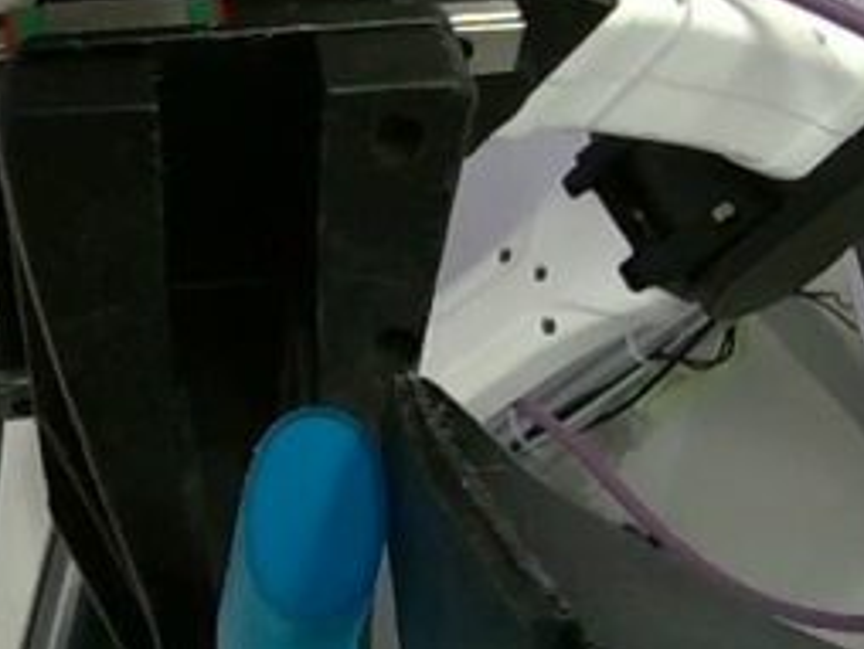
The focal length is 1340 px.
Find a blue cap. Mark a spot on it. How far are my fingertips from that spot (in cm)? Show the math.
Where the fingertips would meet: pixel (187, 401), depth ≈ 14.9 cm
Blue cap: pixel (307, 541), depth ≈ 13.9 cm
Forward = object depth - fingertip depth = 13.9 - 14.9 = -1.0 cm
Right of the fingertips ≈ 1.3 cm
Down from the fingertips ≈ 1.4 cm
Distance = √(forward² + right² + down²) = √((-1.0)² + 1.3² + 1.4²) = 2.2 cm
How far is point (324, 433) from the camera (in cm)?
14.4
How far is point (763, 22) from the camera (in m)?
0.393
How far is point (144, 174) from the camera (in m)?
0.174
